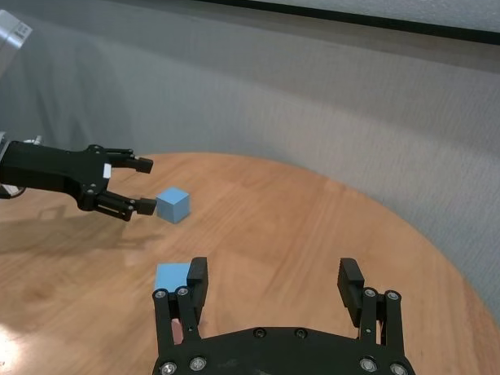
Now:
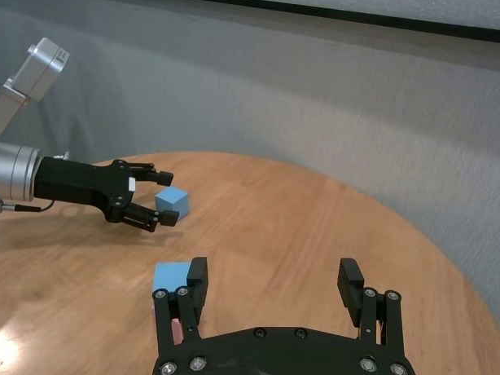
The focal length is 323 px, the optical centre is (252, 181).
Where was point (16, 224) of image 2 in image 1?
[17, 225]
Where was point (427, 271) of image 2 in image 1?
[427, 273]
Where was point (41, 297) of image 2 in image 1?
[42, 297]
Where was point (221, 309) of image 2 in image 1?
[221, 310]
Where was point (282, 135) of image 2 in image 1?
[283, 136]
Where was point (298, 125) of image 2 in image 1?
[298, 127]
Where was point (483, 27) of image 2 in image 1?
[482, 29]
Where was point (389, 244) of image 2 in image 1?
[389, 246]
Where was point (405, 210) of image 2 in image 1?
[405, 211]
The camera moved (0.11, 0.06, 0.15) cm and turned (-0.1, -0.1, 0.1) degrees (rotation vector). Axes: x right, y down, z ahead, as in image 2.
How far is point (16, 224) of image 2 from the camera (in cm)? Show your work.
Same point in image 1: (17, 225)
Lens distortion: small
Without the rotation = (17, 225) rotated by (0.1, 0.1, -0.1) degrees = (18, 225)
Shift in x = 18 - 16 = 2 px, too small to triangulate
Depth ≈ 37.6 cm
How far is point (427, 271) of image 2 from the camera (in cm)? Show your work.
Same point in image 1: (427, 273)
Lens distortion: small
Without the rotation = (427, 273) rotated by (0.1, 0.1, -0.1) degrees = (428, 272)
Shift in x = 428 - 427 = 1 px, too small to triangulate
Depth ≈ 36.8 cm
